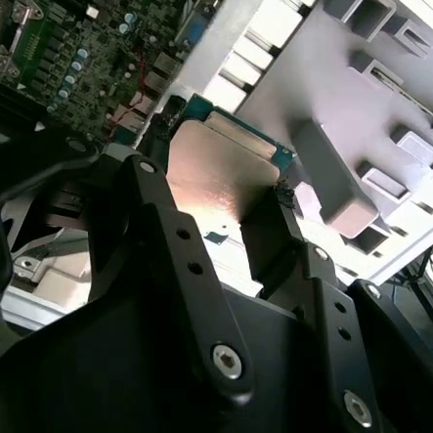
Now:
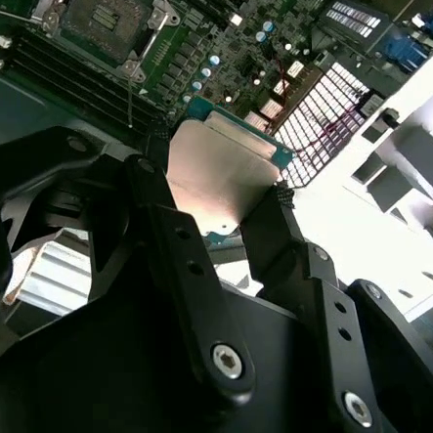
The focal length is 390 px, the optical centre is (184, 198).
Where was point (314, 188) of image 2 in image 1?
hidden
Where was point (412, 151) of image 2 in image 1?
[302, 144]
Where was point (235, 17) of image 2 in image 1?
[90, 9]
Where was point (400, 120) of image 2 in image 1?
hidden
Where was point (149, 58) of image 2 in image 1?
[19, 52]
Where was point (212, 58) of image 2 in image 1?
[79, 51]
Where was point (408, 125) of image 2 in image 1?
[298, 118]
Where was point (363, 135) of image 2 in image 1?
hidden
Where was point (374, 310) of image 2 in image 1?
on the gripper
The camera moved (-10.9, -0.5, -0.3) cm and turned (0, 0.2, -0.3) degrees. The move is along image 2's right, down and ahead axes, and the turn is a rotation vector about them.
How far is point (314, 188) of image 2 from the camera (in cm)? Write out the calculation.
In image 1: hidden, so can't triangulate
Depth ≈ 22.2 cm
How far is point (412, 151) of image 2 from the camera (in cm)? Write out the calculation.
In image 1: (302, 144)
Lens distortion: small
Without the rotation = (302, 144) rotated by (0, -0.2, 0.3) degrees = (301, 145)
Shift in x = 301 - 412 = -111 px
Pixels from centre = 301 - 184 = 117 px
Depth = (focal length × move right - pixels from centre × move ahead) / shift = (390 × (-10.9) - 117 × (-0.3)) / (-111) = (-4251 - (-35.1)) / (-111) = -4215.9 / (-111) = 38.0 cm
